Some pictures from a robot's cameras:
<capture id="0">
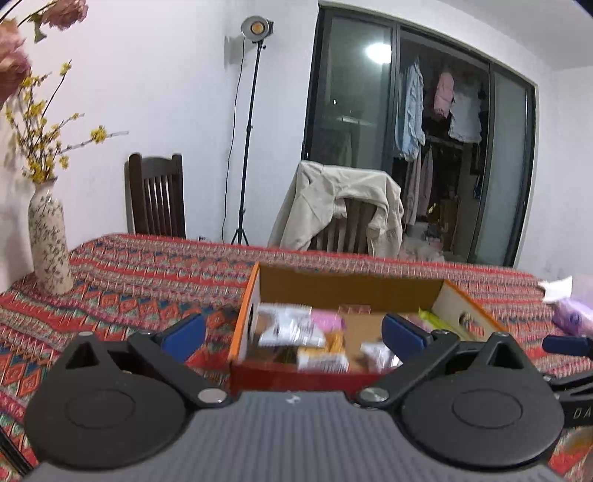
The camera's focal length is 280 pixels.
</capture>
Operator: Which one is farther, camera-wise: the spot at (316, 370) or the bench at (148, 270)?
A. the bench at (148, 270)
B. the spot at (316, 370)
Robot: A
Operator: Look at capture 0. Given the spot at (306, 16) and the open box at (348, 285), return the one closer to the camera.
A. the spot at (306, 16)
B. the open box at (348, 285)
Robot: B
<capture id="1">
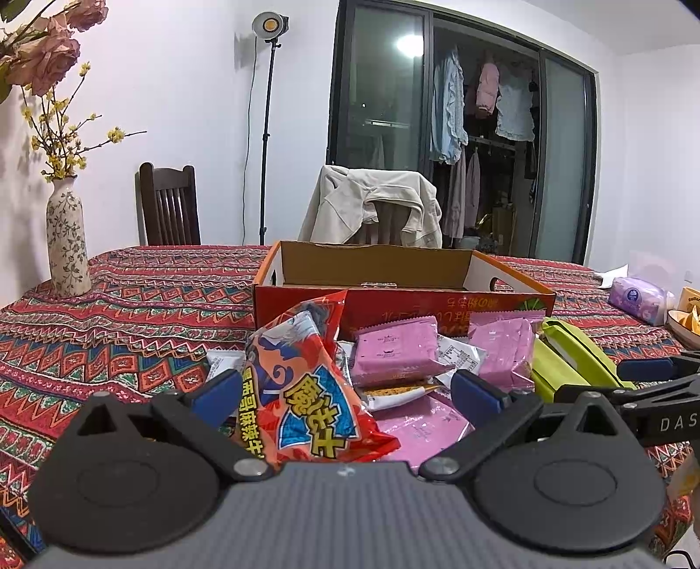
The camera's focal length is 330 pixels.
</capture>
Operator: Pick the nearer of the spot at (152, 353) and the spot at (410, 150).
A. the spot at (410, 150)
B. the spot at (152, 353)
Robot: B
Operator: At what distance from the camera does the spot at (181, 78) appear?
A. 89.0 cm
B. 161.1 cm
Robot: A
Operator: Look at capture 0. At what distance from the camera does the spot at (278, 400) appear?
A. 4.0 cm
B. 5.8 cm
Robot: B
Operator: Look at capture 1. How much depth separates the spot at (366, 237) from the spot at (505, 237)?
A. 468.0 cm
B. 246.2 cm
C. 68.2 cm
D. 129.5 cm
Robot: B
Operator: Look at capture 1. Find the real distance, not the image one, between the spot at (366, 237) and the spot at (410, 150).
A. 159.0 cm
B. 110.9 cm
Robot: B
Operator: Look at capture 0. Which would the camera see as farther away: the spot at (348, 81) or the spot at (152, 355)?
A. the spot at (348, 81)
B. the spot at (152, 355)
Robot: A
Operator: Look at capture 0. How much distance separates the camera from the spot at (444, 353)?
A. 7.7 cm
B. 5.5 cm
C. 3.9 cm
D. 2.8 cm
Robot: A
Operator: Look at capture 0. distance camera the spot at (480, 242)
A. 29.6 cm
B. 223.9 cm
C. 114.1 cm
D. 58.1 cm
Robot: B
